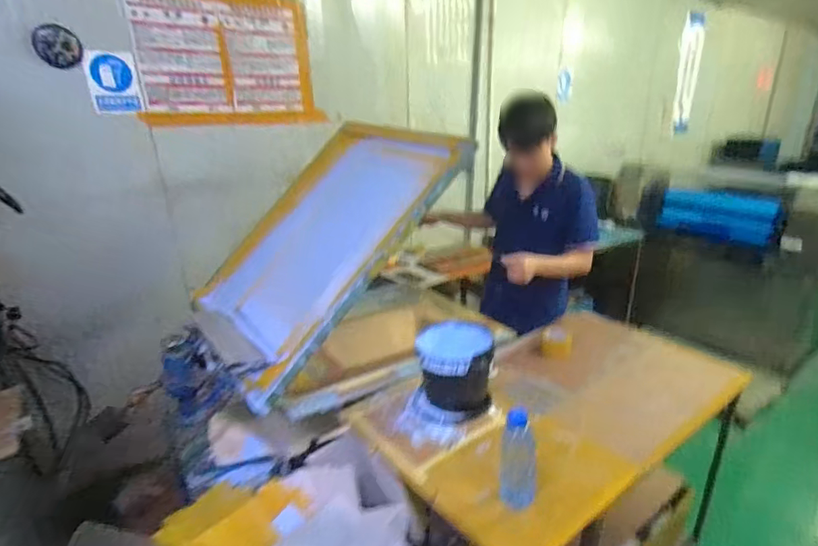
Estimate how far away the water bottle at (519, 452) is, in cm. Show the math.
Edges: (517, 406), (517, 510)
True span ~ 20.7 cm
Span in the image = 510 - 406 = 104 px
Focal length ~ 480 px
Distance = focal length * true span / span in the image = 480 * 20.7 / 104 = 95.5 cm
